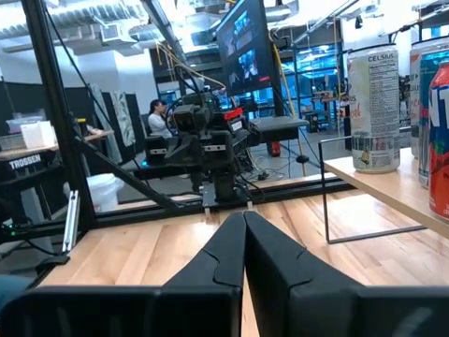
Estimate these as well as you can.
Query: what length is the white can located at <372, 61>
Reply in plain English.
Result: The maximum extent of the white can located at <372, 61> is roughly 0.155 meters.
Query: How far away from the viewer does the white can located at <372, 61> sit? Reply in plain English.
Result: The distance from the camera to the white can located at <372, 61> is 0.361 meters.
